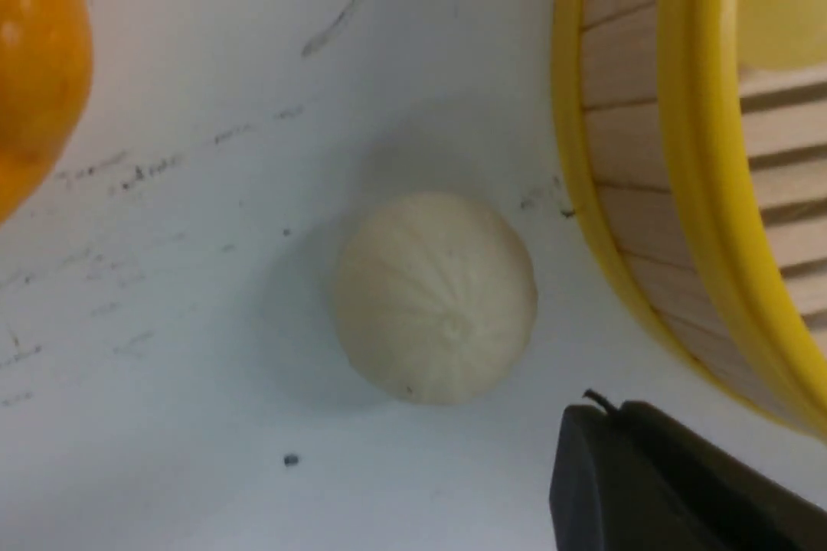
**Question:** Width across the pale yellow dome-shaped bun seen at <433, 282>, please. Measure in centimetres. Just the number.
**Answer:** 5.0

